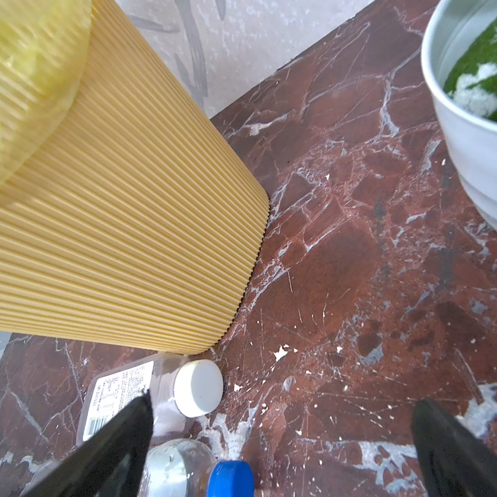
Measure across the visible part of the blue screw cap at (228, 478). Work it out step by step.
True size: about 3.1 cm
Endpoints: (209, 478), (254, 478)
Size in pixels = 254 - 209 = 45 px
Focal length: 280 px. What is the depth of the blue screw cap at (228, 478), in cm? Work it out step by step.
Depth = focal length * true size / size in pixels = 280 * 3.1 / 45 = 19.3 cm
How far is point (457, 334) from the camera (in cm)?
17.2
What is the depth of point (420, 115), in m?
0.252
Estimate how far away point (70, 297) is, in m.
0.168
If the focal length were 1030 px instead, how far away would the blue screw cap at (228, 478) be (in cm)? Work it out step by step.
Depth = focal length * true size / size in pixels = 1030 * 3.1 / 45 = 71.0 cm
